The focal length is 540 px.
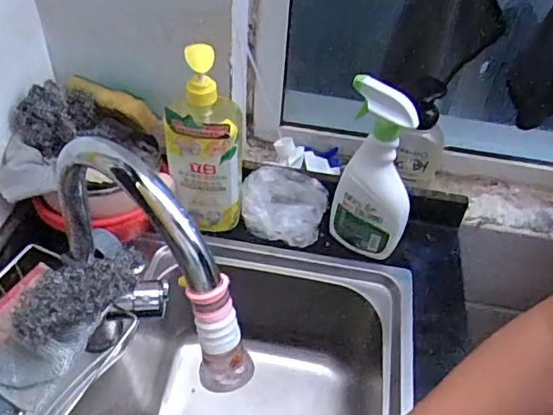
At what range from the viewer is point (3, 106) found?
0.662 meters

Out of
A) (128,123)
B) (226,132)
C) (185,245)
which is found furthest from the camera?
(128,123)

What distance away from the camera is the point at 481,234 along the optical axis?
82.8cm

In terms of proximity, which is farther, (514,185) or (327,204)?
(514,185)

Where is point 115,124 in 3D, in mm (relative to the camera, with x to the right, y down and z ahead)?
(-210, -108, 711)

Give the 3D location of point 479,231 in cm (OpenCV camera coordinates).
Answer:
(31.2, 3.8, 82.7)

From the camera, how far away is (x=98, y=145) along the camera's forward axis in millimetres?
383

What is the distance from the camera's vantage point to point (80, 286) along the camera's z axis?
487 mm

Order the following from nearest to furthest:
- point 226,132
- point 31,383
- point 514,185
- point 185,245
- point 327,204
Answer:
1. point 185,245
2. point 31,383
3. point 226,132
4. point 327,204
5. point 514,185

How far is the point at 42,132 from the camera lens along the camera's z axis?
67.7 cm

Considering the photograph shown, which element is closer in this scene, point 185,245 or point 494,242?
point 185,245

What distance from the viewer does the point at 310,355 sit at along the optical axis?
0.806 m

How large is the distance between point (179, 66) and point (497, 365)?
52.3 centimetres

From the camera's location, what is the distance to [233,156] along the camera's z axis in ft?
2.231

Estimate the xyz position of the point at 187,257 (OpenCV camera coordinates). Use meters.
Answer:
(-0.061, 0.034, 0.371)

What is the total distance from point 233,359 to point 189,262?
80mm

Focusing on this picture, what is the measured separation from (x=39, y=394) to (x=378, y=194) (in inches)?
17.37

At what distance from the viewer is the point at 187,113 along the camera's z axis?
640 millimetres

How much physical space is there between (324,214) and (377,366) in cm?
22.7

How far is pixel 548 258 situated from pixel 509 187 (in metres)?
0.129

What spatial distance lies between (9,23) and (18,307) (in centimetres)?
36.1

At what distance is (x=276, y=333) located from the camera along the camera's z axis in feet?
2.701

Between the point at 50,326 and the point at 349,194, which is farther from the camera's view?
the point at 349,194
